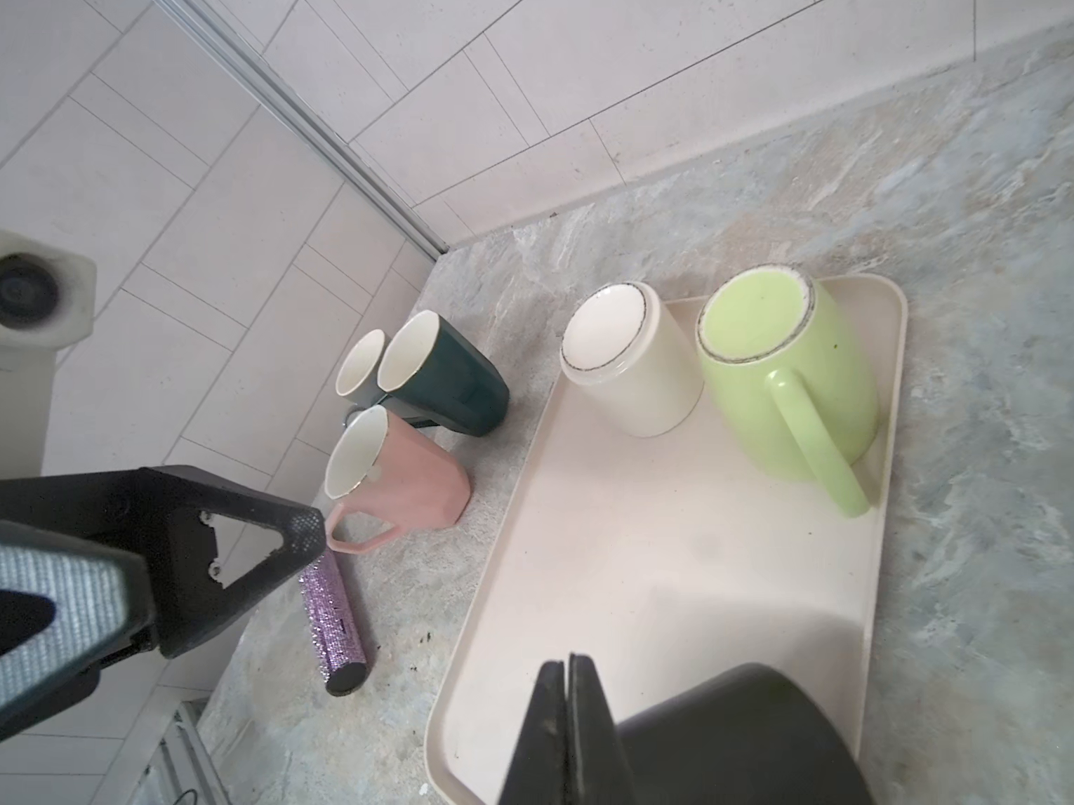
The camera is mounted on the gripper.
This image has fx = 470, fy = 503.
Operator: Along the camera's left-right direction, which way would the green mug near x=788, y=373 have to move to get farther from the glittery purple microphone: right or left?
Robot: right
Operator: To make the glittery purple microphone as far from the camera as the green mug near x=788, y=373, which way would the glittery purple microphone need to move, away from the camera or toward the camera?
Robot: toward the camera
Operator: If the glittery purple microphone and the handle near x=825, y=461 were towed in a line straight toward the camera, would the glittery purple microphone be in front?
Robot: no
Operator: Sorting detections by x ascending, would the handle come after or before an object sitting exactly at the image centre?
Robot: after
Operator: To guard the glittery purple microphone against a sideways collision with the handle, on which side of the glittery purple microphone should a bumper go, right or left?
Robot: right
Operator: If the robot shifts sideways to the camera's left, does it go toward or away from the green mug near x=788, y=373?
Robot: away from
